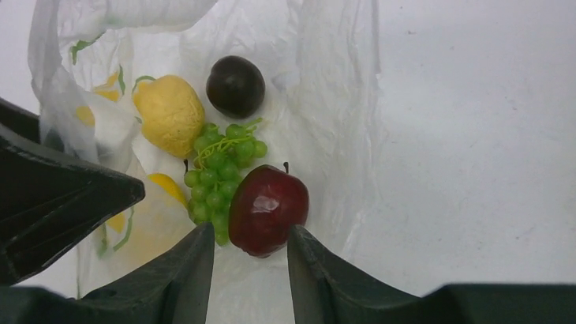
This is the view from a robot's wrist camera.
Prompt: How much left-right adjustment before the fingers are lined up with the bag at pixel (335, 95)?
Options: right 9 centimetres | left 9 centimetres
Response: right 9 centimetres

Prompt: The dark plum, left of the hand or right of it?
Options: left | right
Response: left

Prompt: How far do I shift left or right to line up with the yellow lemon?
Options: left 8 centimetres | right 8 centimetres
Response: left 8 centimetres

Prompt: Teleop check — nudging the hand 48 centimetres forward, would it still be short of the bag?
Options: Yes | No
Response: No

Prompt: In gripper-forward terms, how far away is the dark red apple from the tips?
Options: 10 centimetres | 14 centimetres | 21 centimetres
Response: 10 centimetres

